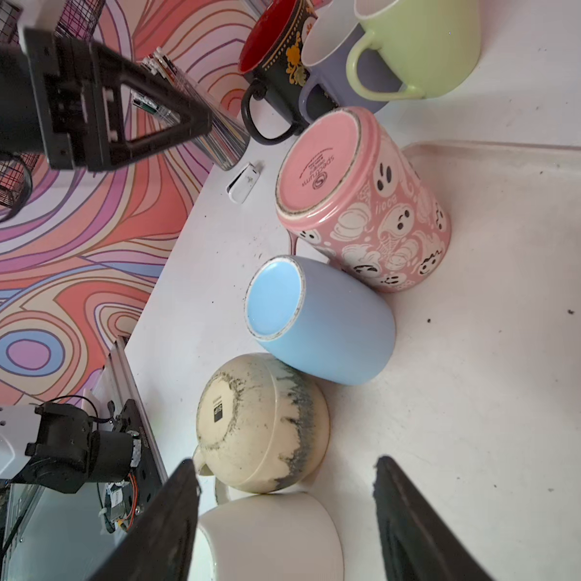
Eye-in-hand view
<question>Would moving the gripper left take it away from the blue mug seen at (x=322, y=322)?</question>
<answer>yes</answer>
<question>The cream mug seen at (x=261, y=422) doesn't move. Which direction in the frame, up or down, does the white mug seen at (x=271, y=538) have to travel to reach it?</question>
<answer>up</answer>
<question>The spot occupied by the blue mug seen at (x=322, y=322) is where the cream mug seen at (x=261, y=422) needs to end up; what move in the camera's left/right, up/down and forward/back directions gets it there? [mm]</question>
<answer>right by 40 millimetres, up by 68 millimetres, back by 18 millimetres</answer>
